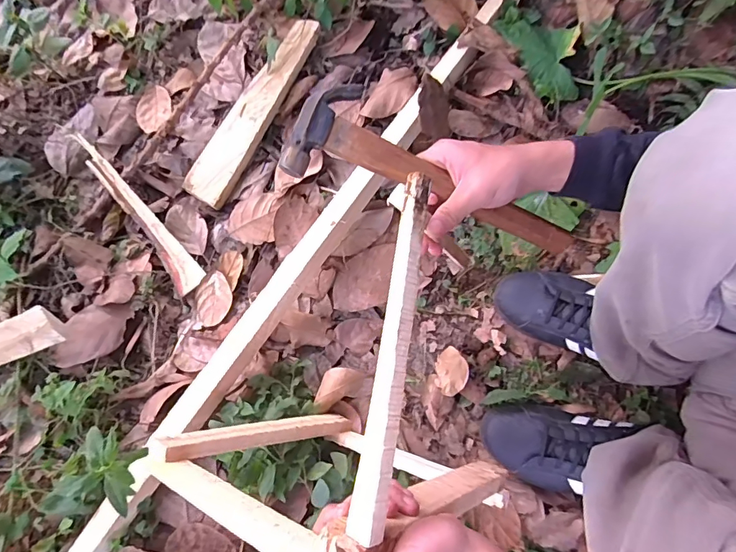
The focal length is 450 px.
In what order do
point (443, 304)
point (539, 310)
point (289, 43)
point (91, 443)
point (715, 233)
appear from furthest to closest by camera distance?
point (289, 43)
point (443, 304)
point (539, 310)
point (91, 443)
point (715, 233)

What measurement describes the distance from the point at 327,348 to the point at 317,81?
0.443 m

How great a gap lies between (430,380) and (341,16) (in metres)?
0.605

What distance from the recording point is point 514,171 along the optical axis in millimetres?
389

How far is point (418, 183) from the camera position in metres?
0.330

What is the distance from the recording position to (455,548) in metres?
0.304

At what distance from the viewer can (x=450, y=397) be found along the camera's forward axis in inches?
24.28

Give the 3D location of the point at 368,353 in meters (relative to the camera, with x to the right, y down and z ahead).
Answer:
(0.000, 0.113, 0.654)

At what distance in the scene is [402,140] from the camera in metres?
0.665

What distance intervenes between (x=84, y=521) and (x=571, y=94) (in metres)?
0.872

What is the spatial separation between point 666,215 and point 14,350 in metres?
0.721

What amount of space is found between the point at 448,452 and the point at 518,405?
0.114 m

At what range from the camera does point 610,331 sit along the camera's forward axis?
432 millimetres

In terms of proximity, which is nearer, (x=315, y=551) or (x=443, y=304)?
(x=315, y=551)

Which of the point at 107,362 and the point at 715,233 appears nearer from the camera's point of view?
the point at 715,233

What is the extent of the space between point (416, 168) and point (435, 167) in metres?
0.020

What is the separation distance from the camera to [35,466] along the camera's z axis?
1.879 feet

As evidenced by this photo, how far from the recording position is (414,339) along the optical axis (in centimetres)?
66.0

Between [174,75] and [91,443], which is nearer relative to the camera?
[91,443]

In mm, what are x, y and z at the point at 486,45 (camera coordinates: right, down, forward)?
(181, -352, 685)

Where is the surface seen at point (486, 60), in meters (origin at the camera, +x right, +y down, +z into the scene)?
(0.180, -0.328, 0.682)

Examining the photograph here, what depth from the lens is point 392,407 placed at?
0.303 m

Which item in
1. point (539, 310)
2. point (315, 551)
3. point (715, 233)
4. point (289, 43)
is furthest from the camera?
point (289, 43)
